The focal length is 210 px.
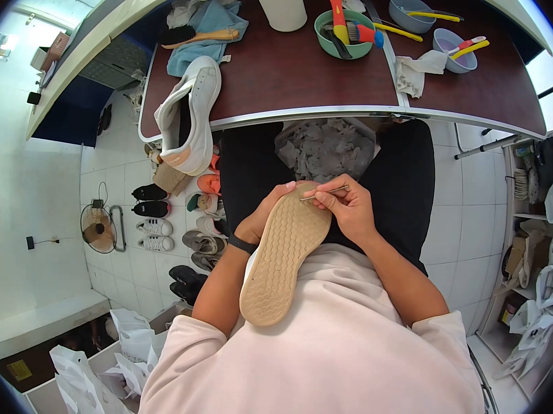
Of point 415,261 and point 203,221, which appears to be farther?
point 203,221

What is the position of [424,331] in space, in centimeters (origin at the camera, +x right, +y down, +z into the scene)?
(24.5, 20.8, 24.1)

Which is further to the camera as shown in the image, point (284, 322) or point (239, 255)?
point (239, 255)

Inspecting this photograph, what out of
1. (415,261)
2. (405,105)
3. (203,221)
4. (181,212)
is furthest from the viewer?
(181,212)

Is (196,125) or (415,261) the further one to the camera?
(415,261)

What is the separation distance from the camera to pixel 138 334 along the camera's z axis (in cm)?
55.3

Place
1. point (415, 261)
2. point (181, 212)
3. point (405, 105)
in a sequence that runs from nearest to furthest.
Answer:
point (405, 105)
point (415, 261)
point (181, 212)

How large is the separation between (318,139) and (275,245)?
1.793 feet

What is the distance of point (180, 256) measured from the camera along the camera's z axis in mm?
1114

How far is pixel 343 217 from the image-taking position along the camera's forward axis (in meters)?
0.32

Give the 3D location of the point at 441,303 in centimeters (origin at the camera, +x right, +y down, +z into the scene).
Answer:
(29.5, 17.6, 26.3)

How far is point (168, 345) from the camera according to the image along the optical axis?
0.27m

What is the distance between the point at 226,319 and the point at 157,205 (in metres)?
0.92

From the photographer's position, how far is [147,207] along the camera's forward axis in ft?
3.44

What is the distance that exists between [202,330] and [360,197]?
0.35 m

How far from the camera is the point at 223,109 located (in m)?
0.37

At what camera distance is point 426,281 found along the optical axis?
286mm

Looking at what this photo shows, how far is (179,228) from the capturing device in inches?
43.54

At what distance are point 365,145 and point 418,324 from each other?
1.875ft

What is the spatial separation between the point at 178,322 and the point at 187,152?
0.970ft

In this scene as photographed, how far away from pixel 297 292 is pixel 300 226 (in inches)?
4.25

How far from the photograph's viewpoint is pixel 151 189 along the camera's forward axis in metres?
1.03

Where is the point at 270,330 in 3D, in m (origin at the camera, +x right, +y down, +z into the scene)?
(-0.008, 0.193, 0.291)
